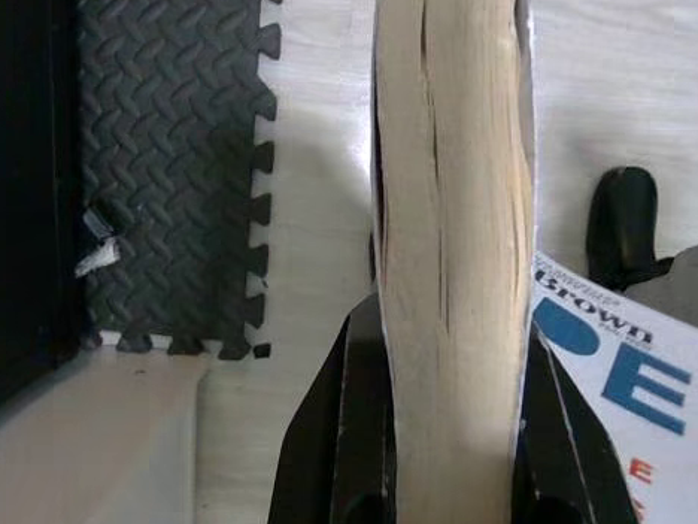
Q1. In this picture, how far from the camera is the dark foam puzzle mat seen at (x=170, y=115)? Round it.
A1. It's 0.61 m away.

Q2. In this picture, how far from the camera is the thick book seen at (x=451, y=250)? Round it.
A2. It's 0.06 m away.

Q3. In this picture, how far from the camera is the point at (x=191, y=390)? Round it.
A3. It's 0.60 m away.

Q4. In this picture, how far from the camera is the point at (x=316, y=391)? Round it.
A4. It's 0.08 m away.

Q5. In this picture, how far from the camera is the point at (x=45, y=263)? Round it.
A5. It's 0.56 m away.

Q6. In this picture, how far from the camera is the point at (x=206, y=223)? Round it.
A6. It's 0.62 m away.

